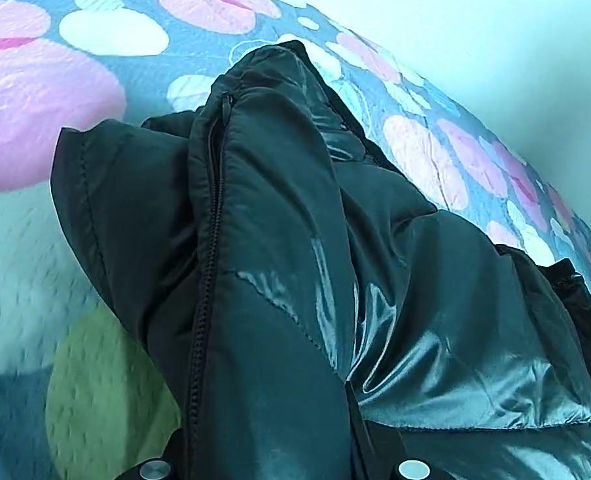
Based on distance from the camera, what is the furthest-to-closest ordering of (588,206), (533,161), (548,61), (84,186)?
(588,206) → (533,161) → (548,61) → (84,186)

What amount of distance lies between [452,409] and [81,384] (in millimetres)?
155

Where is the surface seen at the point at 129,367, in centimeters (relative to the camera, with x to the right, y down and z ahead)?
(-6.0, 4.5, 13.2)

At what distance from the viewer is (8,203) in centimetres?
14.3

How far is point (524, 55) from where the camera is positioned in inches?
25.53

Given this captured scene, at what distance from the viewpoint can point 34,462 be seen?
3.63 inches

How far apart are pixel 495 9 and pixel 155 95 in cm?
66.3

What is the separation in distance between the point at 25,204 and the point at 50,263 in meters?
0.034

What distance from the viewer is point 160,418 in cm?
12.6

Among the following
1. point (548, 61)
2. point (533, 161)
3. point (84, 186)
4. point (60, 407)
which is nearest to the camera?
point (60, 407)

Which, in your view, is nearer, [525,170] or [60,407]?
[60,407]

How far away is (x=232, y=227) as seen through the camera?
103mm

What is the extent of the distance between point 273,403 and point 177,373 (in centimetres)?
3.9

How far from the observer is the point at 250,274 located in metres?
0.096

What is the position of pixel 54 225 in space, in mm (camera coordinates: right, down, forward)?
(-102, -9, 151)

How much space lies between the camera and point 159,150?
0.144m

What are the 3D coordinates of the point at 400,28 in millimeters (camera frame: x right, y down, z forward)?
(187, -388, 643)

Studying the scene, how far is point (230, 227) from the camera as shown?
0.103 m

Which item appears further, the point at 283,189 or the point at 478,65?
the point at 478,65

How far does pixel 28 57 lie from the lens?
8.24 inches

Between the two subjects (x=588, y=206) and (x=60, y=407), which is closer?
(x=60, y=407)

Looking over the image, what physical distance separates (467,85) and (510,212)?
1.097ft

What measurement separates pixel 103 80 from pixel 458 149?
45.5 centimetres
